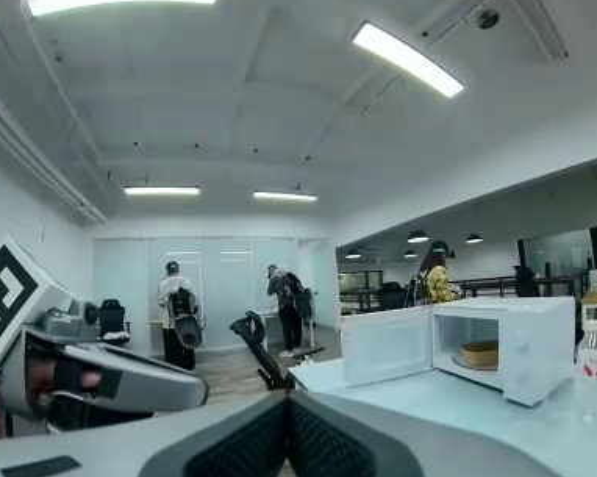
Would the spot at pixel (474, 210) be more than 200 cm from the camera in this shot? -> Yep
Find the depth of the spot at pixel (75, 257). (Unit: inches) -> Roughly 131.5 in
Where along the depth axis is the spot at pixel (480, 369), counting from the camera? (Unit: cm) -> Roughly 58.3 cm
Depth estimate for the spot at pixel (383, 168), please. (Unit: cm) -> Roughly 432.7 cm
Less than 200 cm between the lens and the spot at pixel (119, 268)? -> Nope
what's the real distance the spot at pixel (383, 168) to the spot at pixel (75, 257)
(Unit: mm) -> Roughly 5978 mm
